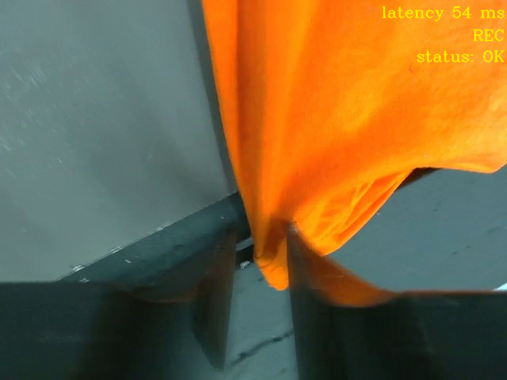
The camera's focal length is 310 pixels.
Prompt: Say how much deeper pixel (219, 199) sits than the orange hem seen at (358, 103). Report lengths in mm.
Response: 21 millimetres

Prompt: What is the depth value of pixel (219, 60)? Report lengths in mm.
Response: 112 millimetres

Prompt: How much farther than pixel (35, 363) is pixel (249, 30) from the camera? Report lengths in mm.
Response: 76 millimetres

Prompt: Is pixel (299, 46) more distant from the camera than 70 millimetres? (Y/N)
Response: Y

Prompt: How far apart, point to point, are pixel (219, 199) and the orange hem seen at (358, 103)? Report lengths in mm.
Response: 74 millimetres

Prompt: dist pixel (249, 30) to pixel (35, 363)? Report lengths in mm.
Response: 107 millimetres

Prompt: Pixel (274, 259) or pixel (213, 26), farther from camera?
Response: Pixel (274, 259)

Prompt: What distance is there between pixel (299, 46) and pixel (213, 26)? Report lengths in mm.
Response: 31 millimetres

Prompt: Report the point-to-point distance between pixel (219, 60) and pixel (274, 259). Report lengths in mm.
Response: 92 millimetres

